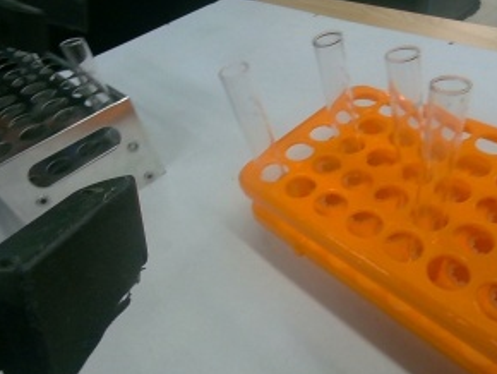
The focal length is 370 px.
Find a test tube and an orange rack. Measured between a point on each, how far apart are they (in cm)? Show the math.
Test tube: pixel (328, 42), depth: about 18.3 cm
Orange rack: pixel (444, 280), depth: about 16.0 cm
Offset in the image plane: about 12.2 cm
Depth offset = 18.3 - 16.0 = 2.3 cm
Straight-line distance = sqrt(offset in the image plane^2 + depth offset^2) = sqrt(12.2^2 + 2.3^2) = 12.4 cm
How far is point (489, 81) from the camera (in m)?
0.34
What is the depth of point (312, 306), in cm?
21.0
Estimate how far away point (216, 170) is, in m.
0.30
